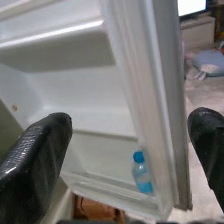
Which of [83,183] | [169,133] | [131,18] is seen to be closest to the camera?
[131,18]

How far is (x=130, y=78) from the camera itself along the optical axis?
291 millimetres

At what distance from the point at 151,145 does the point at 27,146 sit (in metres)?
0.336

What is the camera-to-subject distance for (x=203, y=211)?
2.621 feet

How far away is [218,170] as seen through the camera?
0.242ft

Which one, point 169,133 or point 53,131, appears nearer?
point 53,131

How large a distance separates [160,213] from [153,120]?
32.1 centimetres

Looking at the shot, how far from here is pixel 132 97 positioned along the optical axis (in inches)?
12.28

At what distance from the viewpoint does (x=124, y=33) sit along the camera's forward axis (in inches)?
9.83

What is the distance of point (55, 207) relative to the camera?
727mm

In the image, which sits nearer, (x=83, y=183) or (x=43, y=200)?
(x=43, y=200)

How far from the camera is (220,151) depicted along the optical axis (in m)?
0.072

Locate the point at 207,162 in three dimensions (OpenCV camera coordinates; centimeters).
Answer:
(4.2, 2.2, 8.2)

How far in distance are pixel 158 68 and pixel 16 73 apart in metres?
0.345

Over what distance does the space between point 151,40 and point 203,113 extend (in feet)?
0.780

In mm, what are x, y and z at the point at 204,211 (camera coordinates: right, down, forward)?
(399, 428, 797)

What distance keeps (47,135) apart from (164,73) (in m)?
0.291

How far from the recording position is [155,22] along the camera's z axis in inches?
11.15

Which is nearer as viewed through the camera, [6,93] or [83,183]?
[6,93]

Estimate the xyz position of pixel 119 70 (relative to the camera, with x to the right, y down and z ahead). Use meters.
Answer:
(0.011, -0.061, 0.279)

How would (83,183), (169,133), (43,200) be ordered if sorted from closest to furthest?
1. (43,200)
2. (169,133)
3. (83,183)

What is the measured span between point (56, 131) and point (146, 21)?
25.5cm

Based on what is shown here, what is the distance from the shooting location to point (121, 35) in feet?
0.814
